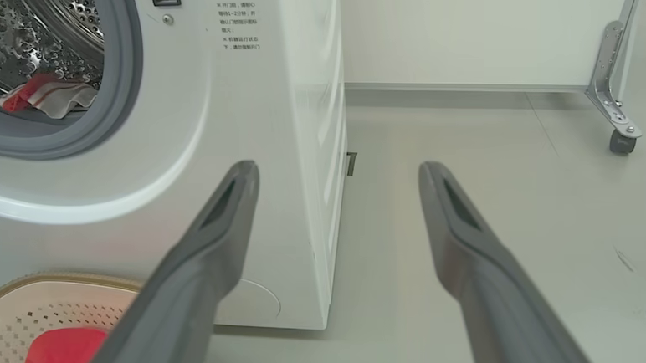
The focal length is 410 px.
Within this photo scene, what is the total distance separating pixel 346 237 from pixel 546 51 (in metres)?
0.596

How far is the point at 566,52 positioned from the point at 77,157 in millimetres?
922

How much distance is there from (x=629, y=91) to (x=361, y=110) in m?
0.682

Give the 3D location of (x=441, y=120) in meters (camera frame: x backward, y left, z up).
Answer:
(-0.962, -0.278, 0.144)

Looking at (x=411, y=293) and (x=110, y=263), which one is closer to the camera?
(x=110, y=263)

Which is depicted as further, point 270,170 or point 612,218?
point 612,218

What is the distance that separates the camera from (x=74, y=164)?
420 millimetres

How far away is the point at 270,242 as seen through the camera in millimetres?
443

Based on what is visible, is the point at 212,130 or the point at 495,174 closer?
the point at 212,130

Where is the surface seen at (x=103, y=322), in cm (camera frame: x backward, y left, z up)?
(-53.0, 27.3, -17.5)

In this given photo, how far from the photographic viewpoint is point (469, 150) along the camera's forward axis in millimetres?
865

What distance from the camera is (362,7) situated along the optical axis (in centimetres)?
84.6

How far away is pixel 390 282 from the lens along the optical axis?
635mm

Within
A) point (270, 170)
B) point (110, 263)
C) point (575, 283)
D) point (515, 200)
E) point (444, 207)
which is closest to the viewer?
point (444, 207)

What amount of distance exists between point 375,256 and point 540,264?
249mm

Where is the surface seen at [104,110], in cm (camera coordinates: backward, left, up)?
(-36.7, 19.9, 6.4)

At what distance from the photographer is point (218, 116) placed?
1.120 feet

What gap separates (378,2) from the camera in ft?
2.735

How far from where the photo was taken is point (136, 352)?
0.061 metres

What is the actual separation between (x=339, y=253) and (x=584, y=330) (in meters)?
0.349

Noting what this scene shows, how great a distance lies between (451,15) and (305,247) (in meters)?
0.637

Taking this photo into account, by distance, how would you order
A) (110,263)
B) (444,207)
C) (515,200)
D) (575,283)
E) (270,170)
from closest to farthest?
(444,207), (270,170), (110,263), (575,283), (515,200)

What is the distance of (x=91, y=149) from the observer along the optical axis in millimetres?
406
